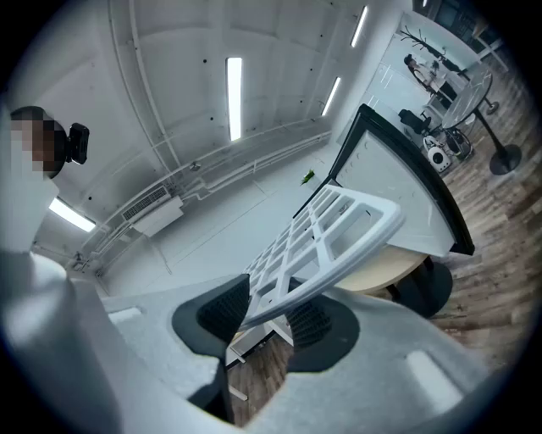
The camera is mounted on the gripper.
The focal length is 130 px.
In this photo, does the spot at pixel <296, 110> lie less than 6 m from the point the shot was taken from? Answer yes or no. yes
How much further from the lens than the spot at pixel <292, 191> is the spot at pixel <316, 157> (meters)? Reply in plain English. The gap is 0.83 m.
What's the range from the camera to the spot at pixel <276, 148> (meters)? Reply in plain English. It's about 3.39 m away.
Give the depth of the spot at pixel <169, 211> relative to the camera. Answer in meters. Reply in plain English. That's 2.09 m.
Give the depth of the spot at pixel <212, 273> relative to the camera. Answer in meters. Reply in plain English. Approximately 2.19 m.
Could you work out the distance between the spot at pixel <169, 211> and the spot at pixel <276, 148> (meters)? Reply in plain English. Close to 3.06 m.
